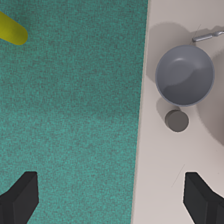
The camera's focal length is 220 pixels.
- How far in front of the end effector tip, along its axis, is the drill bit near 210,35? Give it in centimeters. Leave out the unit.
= 29.4
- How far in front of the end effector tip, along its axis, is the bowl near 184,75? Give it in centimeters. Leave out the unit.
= 29.5
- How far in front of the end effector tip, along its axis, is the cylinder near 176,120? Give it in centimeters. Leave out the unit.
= 27.2
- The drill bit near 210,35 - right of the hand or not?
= yes
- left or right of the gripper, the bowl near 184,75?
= right
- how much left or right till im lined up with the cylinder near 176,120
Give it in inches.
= 4.8 to the right
